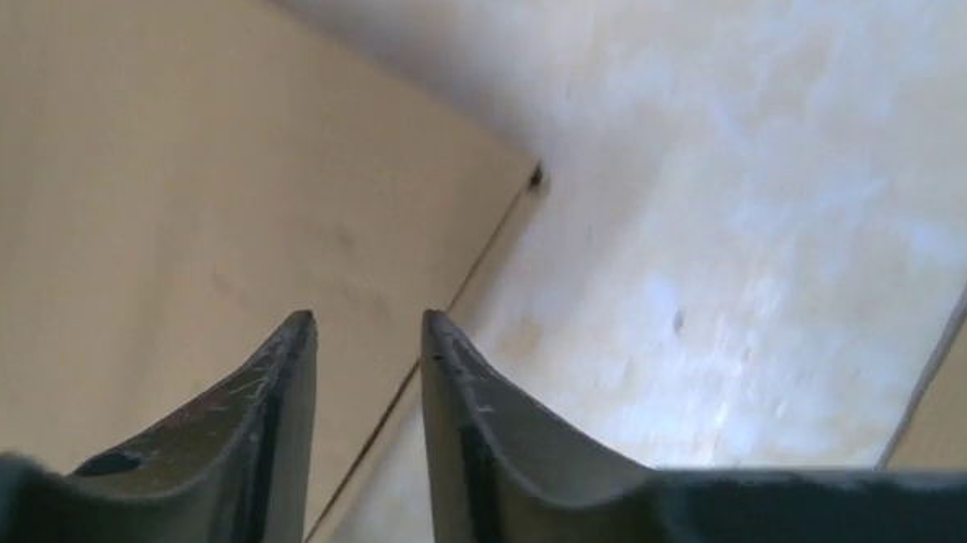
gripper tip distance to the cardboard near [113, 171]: 13.9cm
